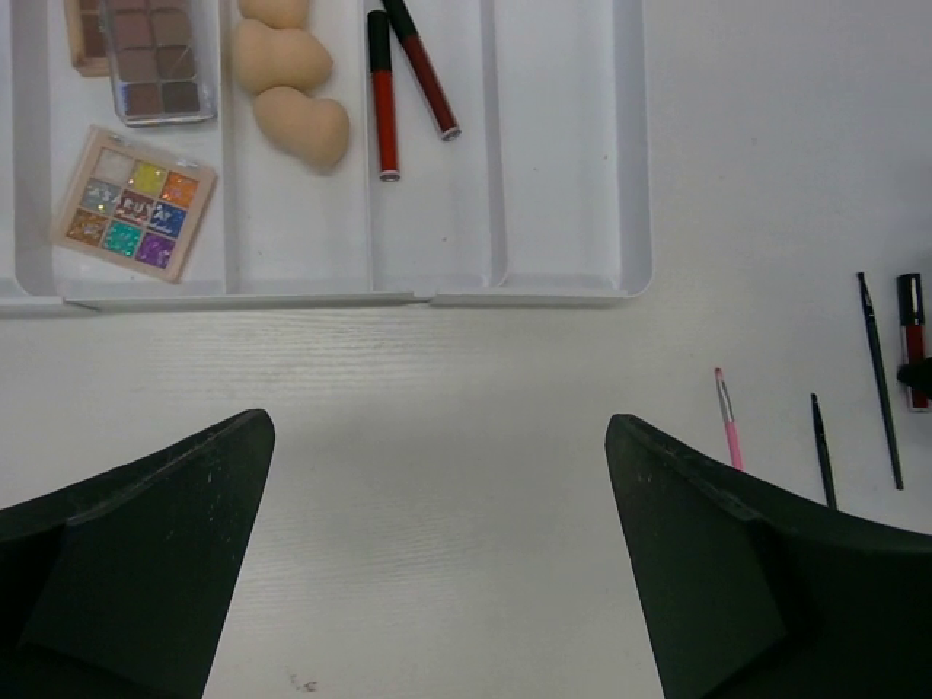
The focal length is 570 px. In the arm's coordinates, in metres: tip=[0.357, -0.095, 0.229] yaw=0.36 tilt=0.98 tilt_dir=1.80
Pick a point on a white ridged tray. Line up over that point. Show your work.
White ridged tray: at (568, 175)
Going straight down, the gripper lands at: (384, 414)
Error right in the picture ~ 0.118 m
Error up in the picture ~ 0.160 m
Picture right, in the arm's axes = (cos(yaw), sin(yaw)) = (cos(0.36), sin(0.36)) = (0.936, 0.352)
Picture up, in the arm's axes = (-sin(yaw), cos(yaw)) = (-0.352, 0.936)
Move = error right * picture right + error up * picture up = 0.118 * (0.936, 0.352) + 0.160 * (-0.352, 0.936) = (0.054, 0.191) m
Goal = tip + move = (0.357, -0.095) + (0.054, 0.191) = (0.411, 0.096) m
Distance to move = sqrt(0.054**2 + 0.191**2) = 0.198 m
Lined up before moving (within 0.02 m)? 0.198 >= 0.02, so no
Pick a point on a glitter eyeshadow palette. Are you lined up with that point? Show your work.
Glitter eyeshadow palette: at (134, 201)
Going straight down, the gripper lands at: (384, 414)
Error right in the picture ~ -0.148 m
Error up in the picture ~ 0.122 m
Picture right, in the arm's axes = (cos(yaw), sin(yaw)) = (cos(0.36), sin(0.36)) = (0.936, 0.352)
Picture up, in the arm's axes = (-sin(yaw), cos(yaw)) = (-0.352, 0.936)
Move = error right * picture right + error up * picture up = -0.148 * (0.936, 0.352) + 0.122 * (-0.352, 0.936) = (-0.181, 0.062) m
Goal = tip + move = (0.357, -0.095) + (-0.181, 0.062) = (0.176, -0.033) m
Distance to move = sqrt((-0.181)**2 + 0.062**2) = 0.191 m
Lined up (within 0.02 m)? 0.191 >= 0.02, so no
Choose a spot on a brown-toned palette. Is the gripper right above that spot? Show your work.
Brown-toned palette: at (153, 58)
Going straight down, the gripper lands at: (384, 414)
Error right in the picture ~ -0.138 m
Error up in the picture ~ 0.201 m
Picture right, in the arm's axes = (cos(yaw), sin(yaw)) = (cos(0.36), sin(0.36)) = (0.936, 0.352)
Picture up, in the arm's axes = (-sin(yaw), cos(yaw)) = (-0.352, 0.936)
Move = error right * picture right + error up * picture up = -0.138 * (0.936, 0.352) + 0.201 * (-0.352, 0.936) = (-0.200, 0.140) m
Goal = tip + move = (0.357, -0.095) + (-0.200, 0.140) = (0.157, 0.045) m
Distance to move = sqrt((-0.200)**2 + 0.140**2) = 0.244 m
Lined up (within 0.02 m)? 0.244 >= 0.02, so no
